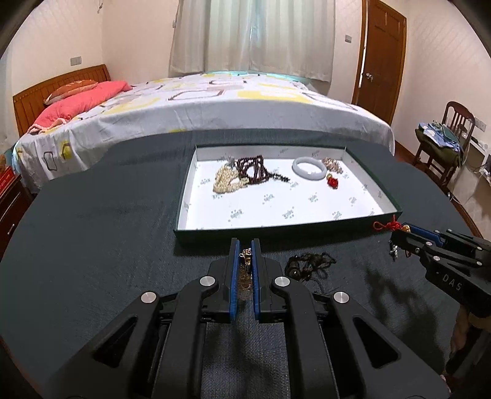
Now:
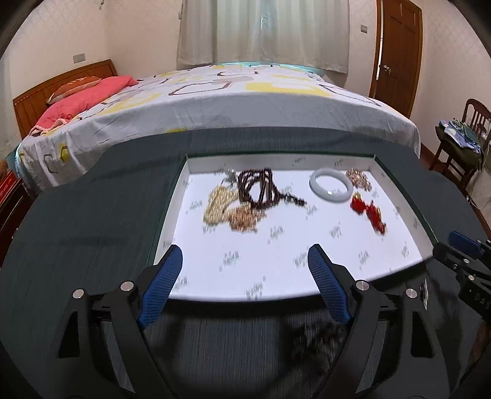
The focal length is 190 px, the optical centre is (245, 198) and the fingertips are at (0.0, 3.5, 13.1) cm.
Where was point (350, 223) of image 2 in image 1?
[325, 193]
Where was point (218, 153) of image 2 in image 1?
[221, 144]
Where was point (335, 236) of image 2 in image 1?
[313, 201]
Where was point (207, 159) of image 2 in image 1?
[212, 149]
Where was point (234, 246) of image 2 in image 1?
[238, 206]
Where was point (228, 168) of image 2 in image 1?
[228, 156]
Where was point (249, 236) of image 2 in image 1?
[248, 200]
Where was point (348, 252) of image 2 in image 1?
[324, 211]
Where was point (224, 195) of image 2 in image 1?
[228, 174]
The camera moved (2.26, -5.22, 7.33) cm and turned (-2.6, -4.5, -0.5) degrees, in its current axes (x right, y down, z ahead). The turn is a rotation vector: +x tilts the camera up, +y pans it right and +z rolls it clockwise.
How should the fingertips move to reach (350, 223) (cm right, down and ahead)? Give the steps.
Same point in image 1: (325, 193)
Lens distortion: too large to triangulate
Estimated depth ≈ 21.7 cm
Right of the camera ≈ 13.5 cm
Down from the camera ≈ 3.3 cm
From the fingertips = (right, down, depth) - fingertips = (13.5, 3.3, 21.7) - (0.0, 3.5, 13.1) = (13.5, -0.2, 8.6) cm
Would closing now pinch that exact spot? no
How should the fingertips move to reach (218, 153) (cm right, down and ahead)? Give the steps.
Same point in image 1: (221, 144)
Lens distortion: small
With the camera's turn undone = (221, 144) rotated by (2.6, 4.5, 0.5) degrees = (236, 135)
Shift in x = 236 - 218 = 18 px
Pixels from centre = 236 - 245 = -9 px
Depth = (focal length × move right - pixels from centre × move ahead) / shift = (190 × 2.26 - (-9) × 7.33) / 18 = (429.4 - (-65.97)) / 18 = 495.37 / 18 = 27.5 cm
Right of the camera ≈ -4.0 cm
Down from the camera ≈ -6.7 cm
From the fingertips = (right, down, depth) - fingertips = (-4.0, -6.7, 27.5) - (0.0, 3.5, 13.1) = (-4.0, -10.2, 14.4) cm
Would closing now pinch that exact spot? no
